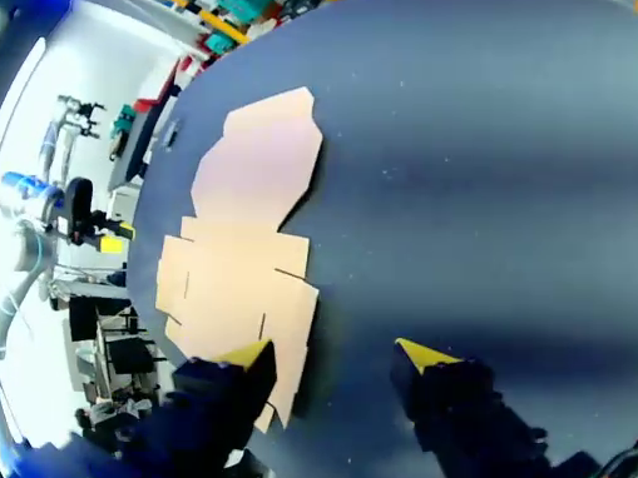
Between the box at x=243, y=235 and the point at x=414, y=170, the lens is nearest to the point at x=414, y=170.
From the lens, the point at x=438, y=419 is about 54 millimetres away.
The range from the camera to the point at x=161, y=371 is 2177 millimetres.
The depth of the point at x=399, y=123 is 211 millimetres.
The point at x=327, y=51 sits 291 millimetres from the camera.
